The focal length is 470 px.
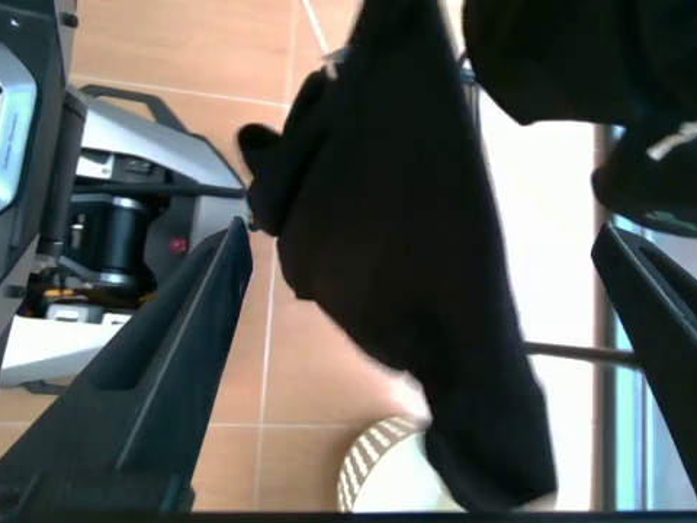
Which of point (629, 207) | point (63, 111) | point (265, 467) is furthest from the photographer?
point (265, 467)

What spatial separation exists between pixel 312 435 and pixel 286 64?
927 millimetres

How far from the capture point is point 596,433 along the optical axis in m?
1.212

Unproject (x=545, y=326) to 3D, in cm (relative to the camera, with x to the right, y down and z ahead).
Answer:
(52.3, 17.3, 121.3)

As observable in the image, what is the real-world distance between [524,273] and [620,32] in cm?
85.6

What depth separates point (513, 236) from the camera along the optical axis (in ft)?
4.026

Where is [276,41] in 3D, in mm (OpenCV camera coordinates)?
(-183, -560, 1208)

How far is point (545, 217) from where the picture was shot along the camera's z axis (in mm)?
1240

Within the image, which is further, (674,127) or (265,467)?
(265,467)

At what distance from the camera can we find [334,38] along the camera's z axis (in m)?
1.245

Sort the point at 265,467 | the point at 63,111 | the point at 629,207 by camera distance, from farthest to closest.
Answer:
the point at 265,467
the point at 629,207
the point at 63,111

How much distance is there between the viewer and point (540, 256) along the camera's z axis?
1.229 metres

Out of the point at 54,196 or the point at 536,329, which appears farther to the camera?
the point at 536,329

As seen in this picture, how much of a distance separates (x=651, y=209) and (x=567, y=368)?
729mm

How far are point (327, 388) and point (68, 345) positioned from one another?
55.5 cm

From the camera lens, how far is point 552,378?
1.220 m

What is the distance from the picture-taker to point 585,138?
1.286m

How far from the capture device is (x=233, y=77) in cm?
118.6

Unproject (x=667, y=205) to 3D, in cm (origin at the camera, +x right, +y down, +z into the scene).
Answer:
(42.6, -7.5, 59.3)

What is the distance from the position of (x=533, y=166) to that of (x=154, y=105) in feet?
3.082

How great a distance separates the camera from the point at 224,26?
119.4cm

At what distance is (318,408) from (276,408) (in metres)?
0.101
